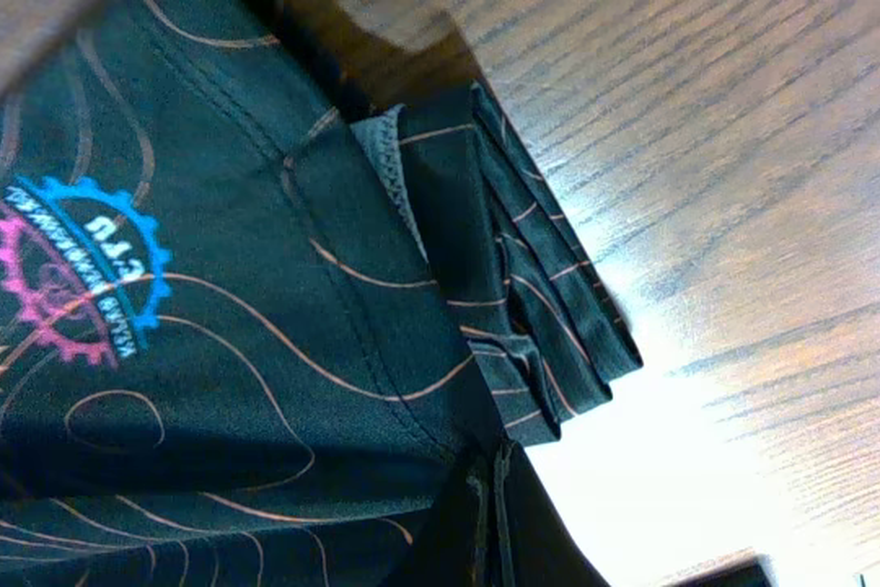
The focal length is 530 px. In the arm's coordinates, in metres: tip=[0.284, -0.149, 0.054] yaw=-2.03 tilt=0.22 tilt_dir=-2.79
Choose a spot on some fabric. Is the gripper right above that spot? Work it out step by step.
Fabric: pixel (237, 408)
Where the gripper would land: (452, 295)
Gap right in the picture ≈ -0.068 m
Gap up in the picture ≈ -0.037 m
Picture right, in the arm's axes = (cos(yaw), sin(yaw)) = (cos(-2.03), sin(-2.03)) = (-0.443, -0.896)
Picture up, in the arm's axes = (-sin(yaw), cos(yaw)) = (0.896, -0.443)
Move = gap right × picture right + gap up × picture up = -0.068 × (-0.443, -0.896) + (-0.037) × (0.896, -0.443) = (-0.003, 0.077) m
Target = tip + move = (0.284, -0.149) + (-0.003, 0.077) = (0.281, -0.072) m
Distance to move = √((-0.003)² + 0.077²) = 0.077 m
Lined up (within 0.02 m)? 0.077 ≥ 0.02, so no
